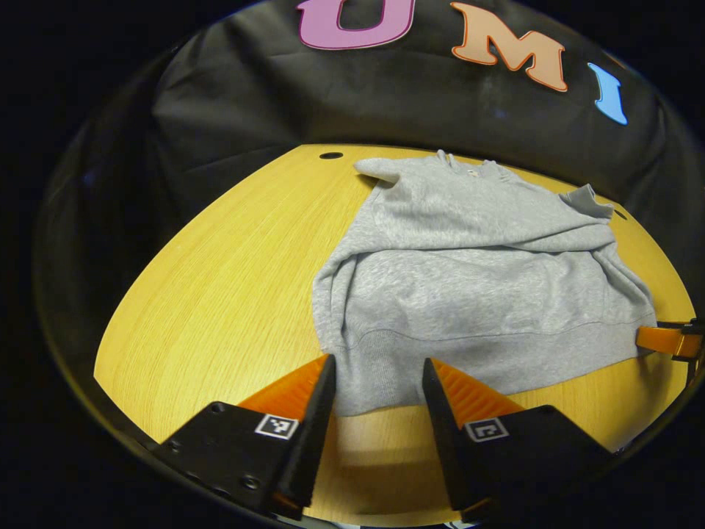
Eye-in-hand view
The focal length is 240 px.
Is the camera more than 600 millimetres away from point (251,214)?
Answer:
no
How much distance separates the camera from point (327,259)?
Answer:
193 millimetres
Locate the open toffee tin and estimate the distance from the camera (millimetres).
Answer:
not visible
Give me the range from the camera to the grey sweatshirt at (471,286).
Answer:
162 millimetres
